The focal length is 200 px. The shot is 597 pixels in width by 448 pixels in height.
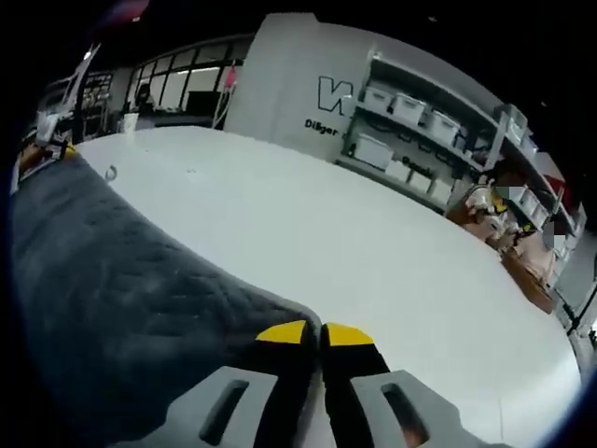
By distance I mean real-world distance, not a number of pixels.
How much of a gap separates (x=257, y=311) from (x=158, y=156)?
41.7cm

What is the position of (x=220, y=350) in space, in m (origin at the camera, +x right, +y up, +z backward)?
(-0.048, -0.064, -0.086)

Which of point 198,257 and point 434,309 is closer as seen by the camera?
point 198,257

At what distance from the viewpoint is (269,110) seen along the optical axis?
2.23 metres

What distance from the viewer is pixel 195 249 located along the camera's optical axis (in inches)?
5.83

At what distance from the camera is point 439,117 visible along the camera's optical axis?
1294 mm

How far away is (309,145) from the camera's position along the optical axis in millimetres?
2359

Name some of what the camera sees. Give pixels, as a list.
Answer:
- little ring [111, 173]

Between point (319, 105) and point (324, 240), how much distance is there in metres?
2.48

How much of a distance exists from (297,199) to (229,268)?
19.3 cm

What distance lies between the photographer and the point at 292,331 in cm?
9.4

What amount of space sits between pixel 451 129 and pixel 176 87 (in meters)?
5.22

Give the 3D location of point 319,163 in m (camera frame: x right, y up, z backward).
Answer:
(0.037, 0.247, -0.679)

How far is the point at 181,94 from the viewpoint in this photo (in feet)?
9.49

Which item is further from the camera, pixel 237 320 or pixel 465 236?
pixel 465 236

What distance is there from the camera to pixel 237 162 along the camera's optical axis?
0.40 m

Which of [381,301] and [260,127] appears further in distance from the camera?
[260,127]

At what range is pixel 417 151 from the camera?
201.5 centimetres
